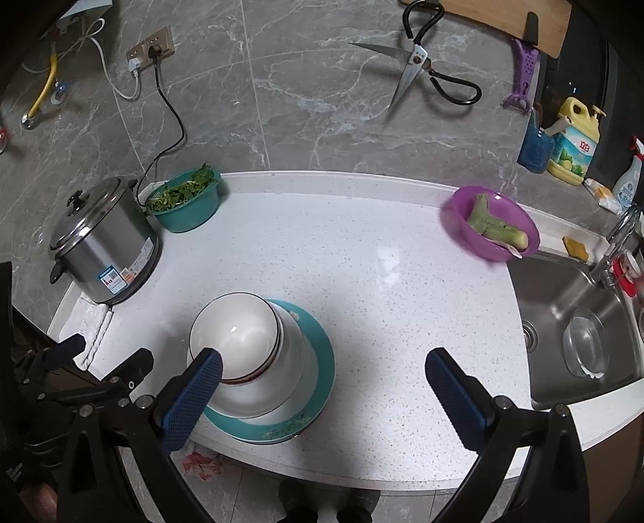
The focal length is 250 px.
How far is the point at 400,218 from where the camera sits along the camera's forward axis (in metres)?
0.543

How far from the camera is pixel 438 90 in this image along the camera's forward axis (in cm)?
31.4

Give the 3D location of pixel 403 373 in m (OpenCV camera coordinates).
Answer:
(0.127, 0.143, 0.350)

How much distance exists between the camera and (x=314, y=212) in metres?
0.566

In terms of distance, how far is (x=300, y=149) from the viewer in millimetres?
521

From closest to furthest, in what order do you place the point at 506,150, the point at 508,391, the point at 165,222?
the point at 508,391 → the point at 506,150 → the point at 165,222

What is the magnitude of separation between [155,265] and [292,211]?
0.358 meters

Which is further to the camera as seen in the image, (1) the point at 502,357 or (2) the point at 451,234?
(2) the point at 451,234

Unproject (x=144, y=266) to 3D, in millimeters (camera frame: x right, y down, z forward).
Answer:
(-391, -31, 444)

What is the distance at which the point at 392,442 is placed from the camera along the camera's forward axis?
282 mm

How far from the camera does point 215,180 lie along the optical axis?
0.525 meters

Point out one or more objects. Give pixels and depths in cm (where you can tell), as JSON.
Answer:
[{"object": "steel rice cooker", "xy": [101, 240]}, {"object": "sink", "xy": [571, 322]}, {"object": "teal plate", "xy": [317, 354], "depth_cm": 32.3}, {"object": "white counter", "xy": [362, 257], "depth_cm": 48.0}]

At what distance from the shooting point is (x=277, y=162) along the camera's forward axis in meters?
0.559

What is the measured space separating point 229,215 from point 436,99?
1.820ft

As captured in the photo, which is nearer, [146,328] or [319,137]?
[146,328]

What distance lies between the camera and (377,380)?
1.132ft

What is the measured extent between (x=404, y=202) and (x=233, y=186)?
1.512 ft

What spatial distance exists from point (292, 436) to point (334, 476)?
8.4 centimetres
